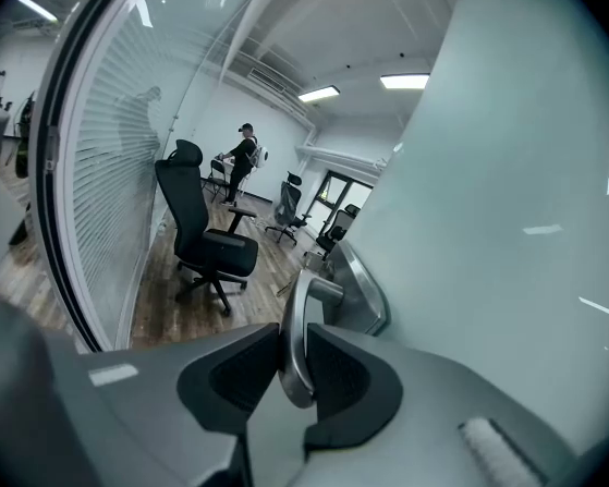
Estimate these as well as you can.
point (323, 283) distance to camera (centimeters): 15
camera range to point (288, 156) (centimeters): 381
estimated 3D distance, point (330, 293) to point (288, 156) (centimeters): 431
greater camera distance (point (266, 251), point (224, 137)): point (224, 137)
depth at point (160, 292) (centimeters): 86
